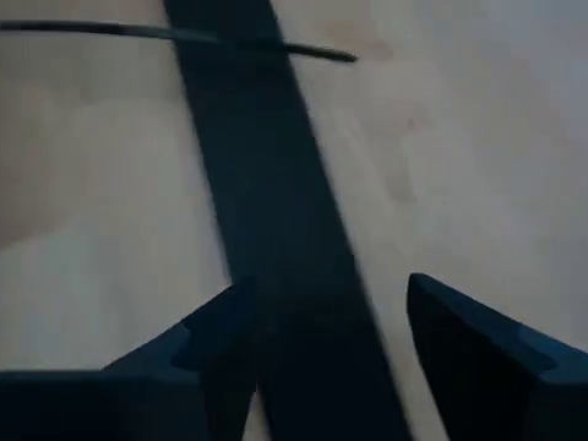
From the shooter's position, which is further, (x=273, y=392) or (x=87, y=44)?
(x=87, y=44)

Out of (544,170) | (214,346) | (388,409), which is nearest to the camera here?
(214,346)

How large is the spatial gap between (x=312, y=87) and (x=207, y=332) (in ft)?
0.468

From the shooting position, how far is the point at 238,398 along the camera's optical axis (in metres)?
0.081

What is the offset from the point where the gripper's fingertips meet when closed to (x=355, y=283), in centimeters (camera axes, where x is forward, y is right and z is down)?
(4.6, 1.2, 0.6)

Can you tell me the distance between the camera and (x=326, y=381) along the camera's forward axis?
5.69 inches

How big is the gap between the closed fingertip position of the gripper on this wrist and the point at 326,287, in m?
0.047

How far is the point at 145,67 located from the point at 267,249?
0.112 meters

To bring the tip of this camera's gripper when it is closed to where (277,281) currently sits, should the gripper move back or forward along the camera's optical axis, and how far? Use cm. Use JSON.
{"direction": "forward", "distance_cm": 4.7}

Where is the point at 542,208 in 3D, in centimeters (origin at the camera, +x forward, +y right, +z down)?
(16.5, 10.4, -0.5)

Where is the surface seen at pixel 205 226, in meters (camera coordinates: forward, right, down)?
(0.166, -0.037, 0.002)

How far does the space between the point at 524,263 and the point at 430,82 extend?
0.300 feet

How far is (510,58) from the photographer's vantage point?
18.8cm

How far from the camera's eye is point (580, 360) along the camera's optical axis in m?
0.061

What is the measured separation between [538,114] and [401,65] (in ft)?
0.217

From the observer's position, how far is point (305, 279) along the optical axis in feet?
0.513

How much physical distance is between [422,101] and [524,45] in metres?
0.061

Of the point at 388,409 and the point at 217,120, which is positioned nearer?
the point at 388,409

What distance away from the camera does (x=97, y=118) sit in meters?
0.188

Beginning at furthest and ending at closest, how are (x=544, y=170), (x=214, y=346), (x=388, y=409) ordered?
(x=544, y=170), (x=388, y=409), (x=214, y=346)

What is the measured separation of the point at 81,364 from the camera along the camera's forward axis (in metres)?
0.156

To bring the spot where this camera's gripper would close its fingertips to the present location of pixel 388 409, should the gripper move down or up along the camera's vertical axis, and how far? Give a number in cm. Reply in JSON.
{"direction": "down", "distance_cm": 4.9}

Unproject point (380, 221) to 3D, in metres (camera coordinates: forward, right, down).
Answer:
(0.167, 0.036, 0.000)

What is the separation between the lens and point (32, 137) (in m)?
0.188

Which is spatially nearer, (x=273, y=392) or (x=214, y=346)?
(x=214, y=346)

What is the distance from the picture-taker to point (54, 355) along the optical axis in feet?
0.518

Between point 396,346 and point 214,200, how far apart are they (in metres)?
0.092
